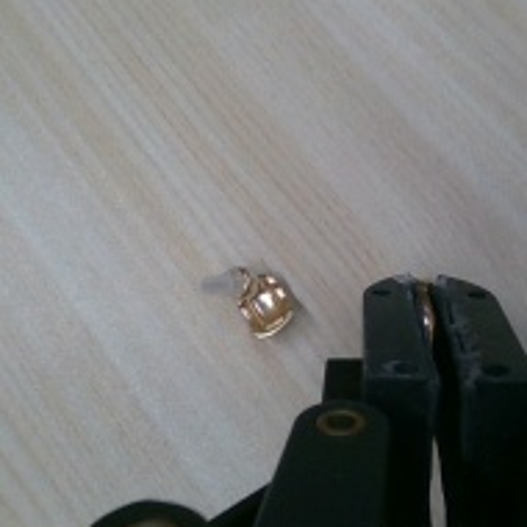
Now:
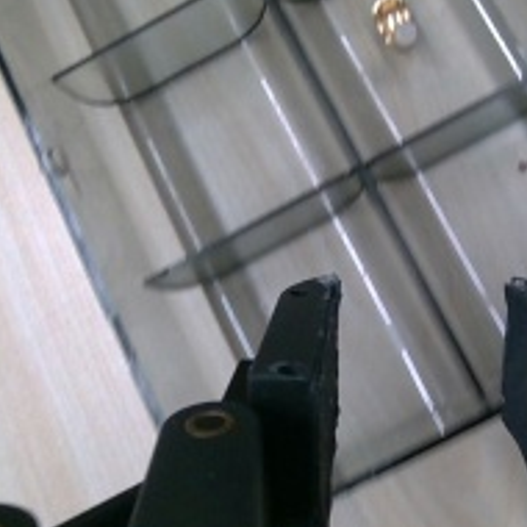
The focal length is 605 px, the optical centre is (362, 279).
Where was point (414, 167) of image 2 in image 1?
out of view
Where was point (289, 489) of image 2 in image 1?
on the gripper
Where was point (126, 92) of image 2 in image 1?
out of view
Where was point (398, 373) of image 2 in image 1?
out of view
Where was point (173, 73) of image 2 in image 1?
out of view
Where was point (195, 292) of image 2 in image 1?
out of view
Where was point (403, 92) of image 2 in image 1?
out of view
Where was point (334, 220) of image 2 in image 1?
out of view
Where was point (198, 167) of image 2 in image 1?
out of view
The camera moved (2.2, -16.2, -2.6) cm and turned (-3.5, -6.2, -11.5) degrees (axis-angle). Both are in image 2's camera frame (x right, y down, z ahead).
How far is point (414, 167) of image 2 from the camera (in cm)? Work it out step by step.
Match in image 1: out of view, so can't triangulate
Depth ≈ 16.5 cm
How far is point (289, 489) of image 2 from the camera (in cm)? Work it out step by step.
Match in image 1: it moves with the camera, so can't triangulate
Depth ≈ 7.5 cm
